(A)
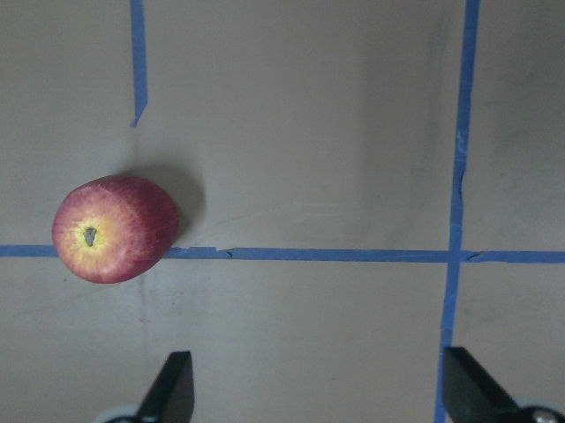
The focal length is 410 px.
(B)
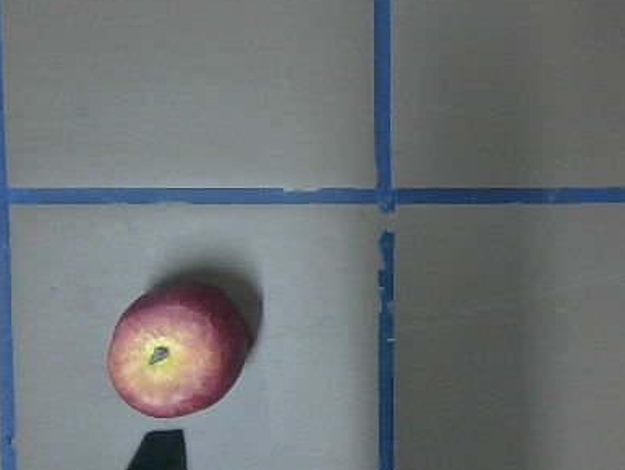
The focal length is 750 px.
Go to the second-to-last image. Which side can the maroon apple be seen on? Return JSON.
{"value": "left"}
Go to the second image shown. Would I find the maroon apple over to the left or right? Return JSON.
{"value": "left"}
